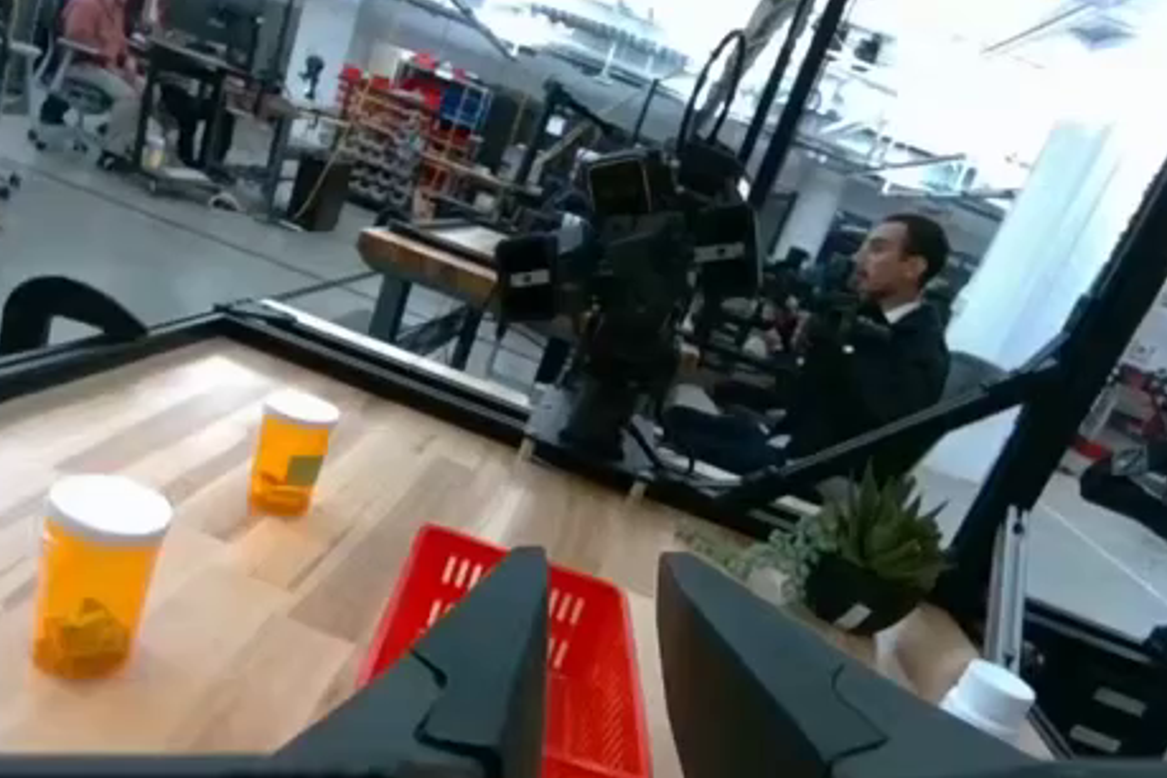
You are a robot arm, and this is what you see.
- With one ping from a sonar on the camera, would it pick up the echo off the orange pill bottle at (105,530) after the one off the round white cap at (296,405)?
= no
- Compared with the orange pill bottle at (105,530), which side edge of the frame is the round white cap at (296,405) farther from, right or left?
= left
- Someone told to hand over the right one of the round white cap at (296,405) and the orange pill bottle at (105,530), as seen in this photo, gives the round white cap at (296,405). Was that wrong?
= no
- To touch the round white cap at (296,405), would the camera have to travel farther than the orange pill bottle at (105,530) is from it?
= yes
